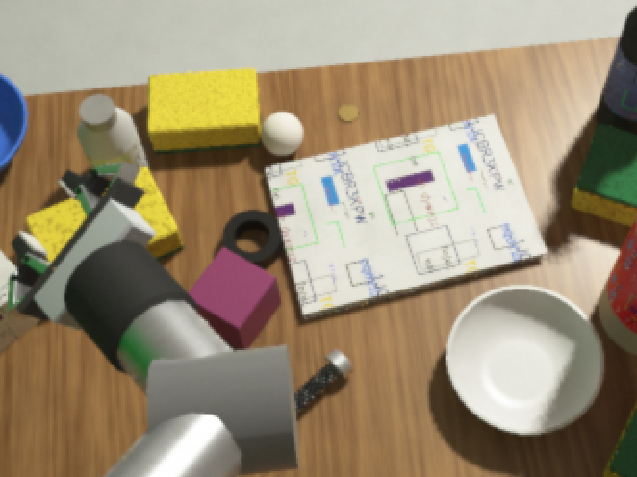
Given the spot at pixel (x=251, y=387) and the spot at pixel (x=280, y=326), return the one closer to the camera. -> The spot at pixel (x=251, y=387).
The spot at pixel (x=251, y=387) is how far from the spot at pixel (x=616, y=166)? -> Around 20.3 inches.
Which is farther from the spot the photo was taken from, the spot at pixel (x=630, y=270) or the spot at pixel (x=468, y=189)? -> The spot at pixel (x=468, y=189).
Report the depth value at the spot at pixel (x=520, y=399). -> Around 35.1 inches.
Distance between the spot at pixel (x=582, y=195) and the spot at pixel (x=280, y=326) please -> Around 11.6 inches.
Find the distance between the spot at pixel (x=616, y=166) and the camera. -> Around 37.3 inches.
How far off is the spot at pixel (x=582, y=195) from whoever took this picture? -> Around 37.4 inches.
